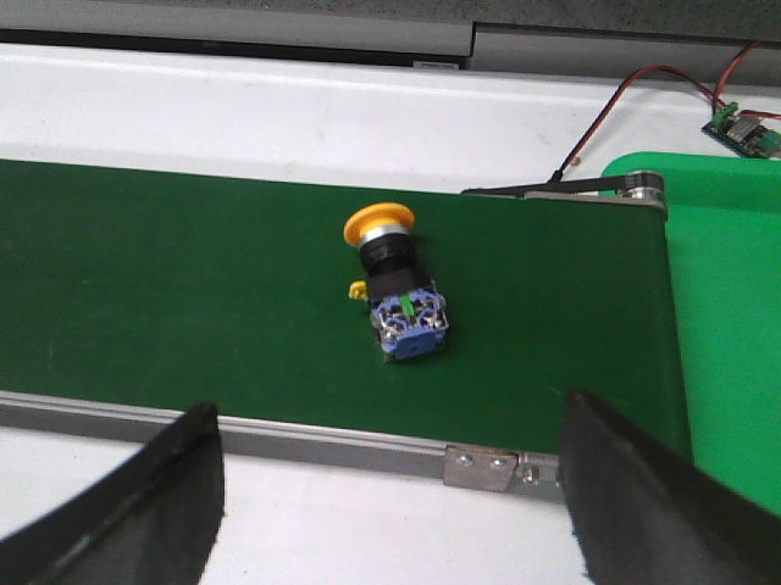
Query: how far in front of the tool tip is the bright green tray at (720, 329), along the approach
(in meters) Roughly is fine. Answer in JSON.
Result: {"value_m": 0.24}
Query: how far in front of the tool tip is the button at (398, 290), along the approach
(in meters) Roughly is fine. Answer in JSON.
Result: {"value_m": 0.17}
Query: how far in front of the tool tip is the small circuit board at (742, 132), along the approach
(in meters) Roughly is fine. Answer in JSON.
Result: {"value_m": 0.36}
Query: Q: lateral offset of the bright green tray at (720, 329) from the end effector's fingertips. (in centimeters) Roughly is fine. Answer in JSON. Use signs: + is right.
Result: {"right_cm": 20}
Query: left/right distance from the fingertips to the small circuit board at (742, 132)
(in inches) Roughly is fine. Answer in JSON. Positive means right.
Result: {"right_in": 10}
